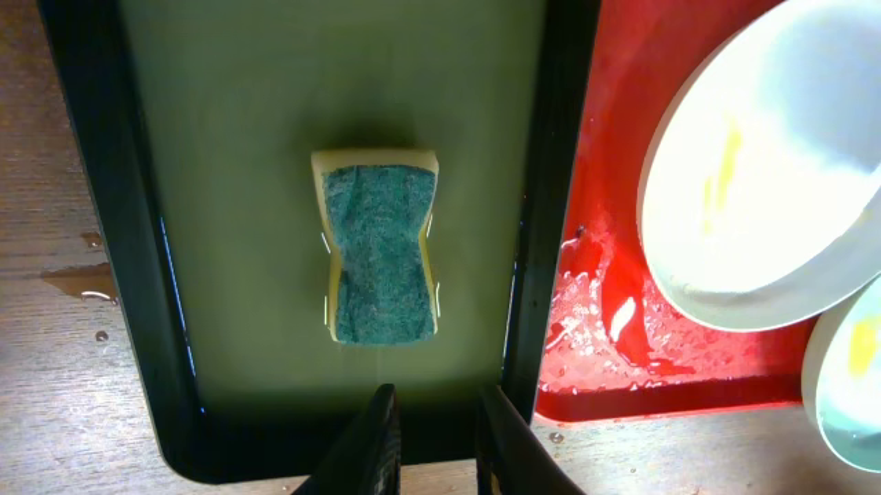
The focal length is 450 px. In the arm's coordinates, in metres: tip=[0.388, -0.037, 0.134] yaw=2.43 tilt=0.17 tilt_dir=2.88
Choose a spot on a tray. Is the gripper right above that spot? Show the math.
Tray: pixel (680, 369)
Where the gripper would land: (401, 228)
Error right in the image ≈ 0.187 m
Error up in the image ≈ -0.120 m
Image right, in the arm's axes = (cos(yaw), sin(yaw)) = (cos(2.43), sin(2.43)) = (-0.757, 0.653)
Image up, in the arm's axes = (-sin(yaw), cos(yaw)) = (-0.653, -0.757)
Move = error right · image right + error up · image up = 0.187 · (-0.757, 0.653) + (-0.120) · (-0.653, -0.757) = (-0.063, 0.213) m
New position = tip + move = (0.388, -0.037) + (-0.063, 0.213) = (0.325, 0.176) m
Length of the move = √((-0.063)² + 0.213²) = 0.222 m
Lined up (within 0.02 m)? 0.222 ≥ 0.02, so no
